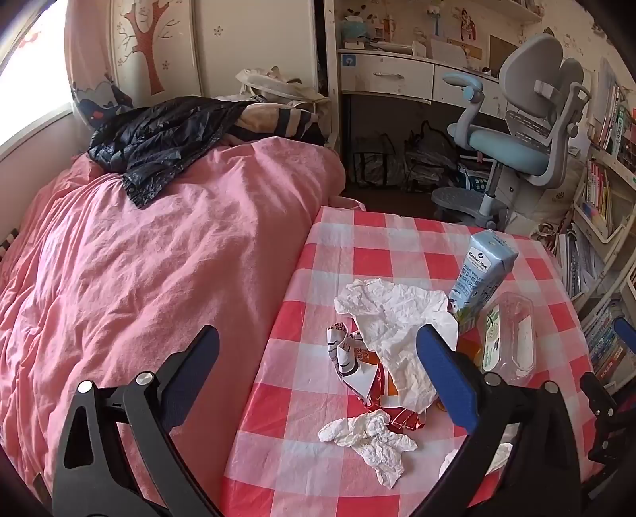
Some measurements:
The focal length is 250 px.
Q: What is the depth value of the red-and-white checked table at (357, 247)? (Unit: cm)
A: The camera is 38.4 cm from the red-and-white checked table at (357, 247).
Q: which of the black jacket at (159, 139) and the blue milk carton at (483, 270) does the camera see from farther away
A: The black jacket is the farther one.
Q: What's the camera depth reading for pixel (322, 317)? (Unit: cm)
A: Somewhere near 29.3 cm.
